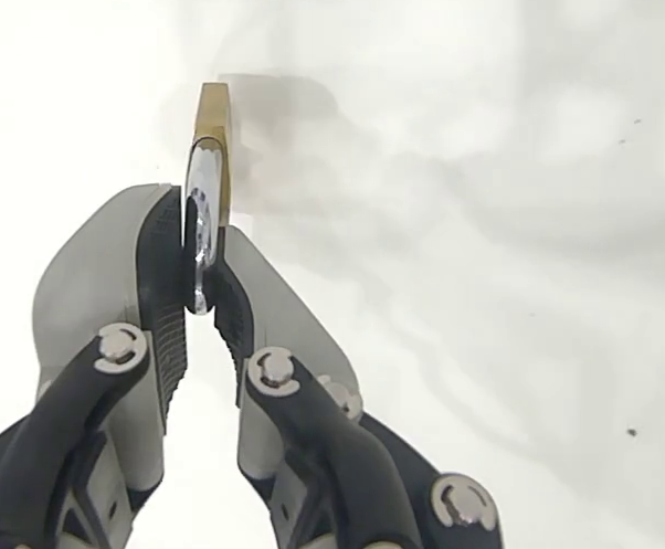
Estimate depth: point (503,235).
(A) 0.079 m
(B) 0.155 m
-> B
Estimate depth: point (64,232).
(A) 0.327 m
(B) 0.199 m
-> B
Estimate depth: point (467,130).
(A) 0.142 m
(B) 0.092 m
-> A
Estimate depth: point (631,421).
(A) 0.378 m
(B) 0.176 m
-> B
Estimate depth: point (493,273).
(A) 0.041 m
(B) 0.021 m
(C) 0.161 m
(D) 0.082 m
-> C
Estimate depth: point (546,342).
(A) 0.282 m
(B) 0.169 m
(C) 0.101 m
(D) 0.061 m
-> B
